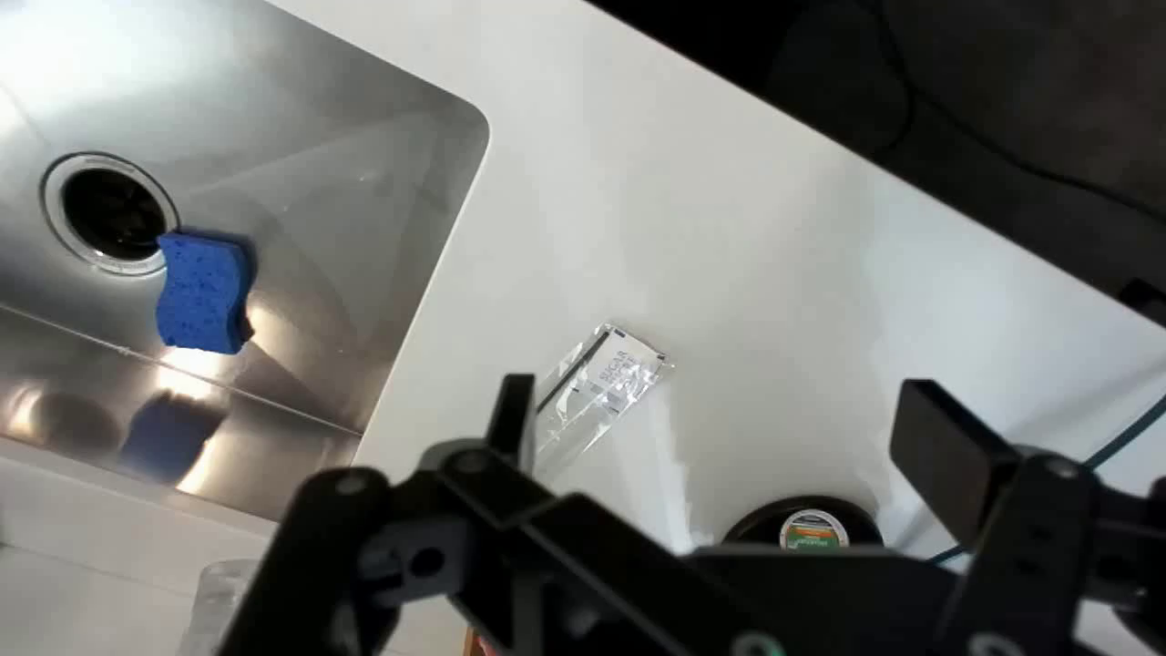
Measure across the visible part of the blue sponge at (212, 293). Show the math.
True size ~ 7.7 cm
Endpoints: (163, 290), (245, 296)
Size in the image = sqrt((245 - 163)**2 + (296 - 290)**2) = 82 px
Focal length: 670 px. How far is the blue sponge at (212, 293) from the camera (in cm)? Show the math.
Distance from the camera = focal length * true size / size in the image = 670 * 7.7 / 82 = 62.9 cm
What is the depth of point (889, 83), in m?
1.194
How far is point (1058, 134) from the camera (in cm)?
122.6
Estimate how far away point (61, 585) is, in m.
0.590
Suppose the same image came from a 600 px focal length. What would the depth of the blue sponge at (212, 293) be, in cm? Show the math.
Distance from the camera = focal length * true size / size in the image = 600 * 7.7 / 82 = 56.3 cm
